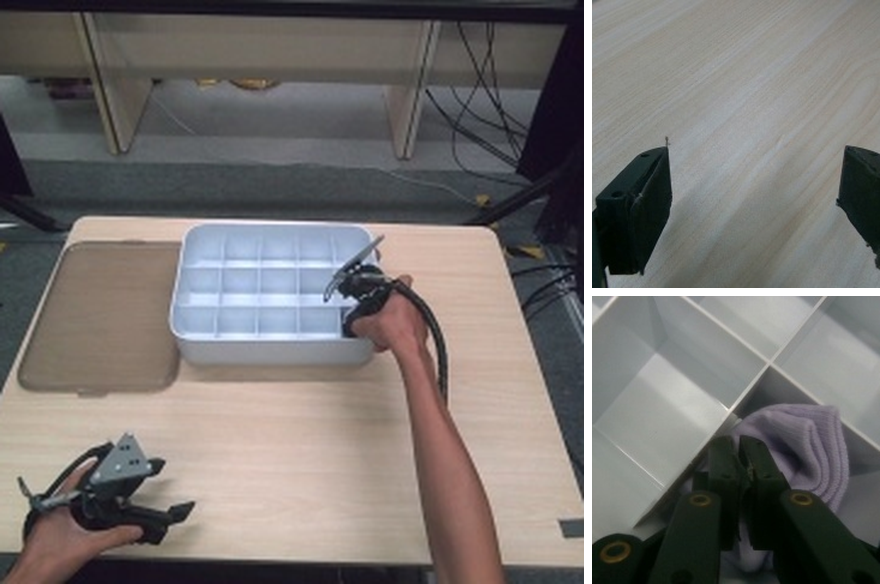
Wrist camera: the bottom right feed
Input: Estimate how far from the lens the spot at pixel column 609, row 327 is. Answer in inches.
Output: Approximately 4.2 inches.
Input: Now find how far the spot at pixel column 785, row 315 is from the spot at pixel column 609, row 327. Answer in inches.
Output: approx 4.1 inches
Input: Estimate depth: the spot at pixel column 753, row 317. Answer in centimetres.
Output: About 15.8 centimetres from the camera.
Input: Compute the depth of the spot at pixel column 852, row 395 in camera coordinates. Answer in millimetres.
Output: The spot at pixel column 852, row 395 sits about 160 millimetres away.
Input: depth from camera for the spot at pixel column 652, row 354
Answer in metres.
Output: It's 0.149 metres away.
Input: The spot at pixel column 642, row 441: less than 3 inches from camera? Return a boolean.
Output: False
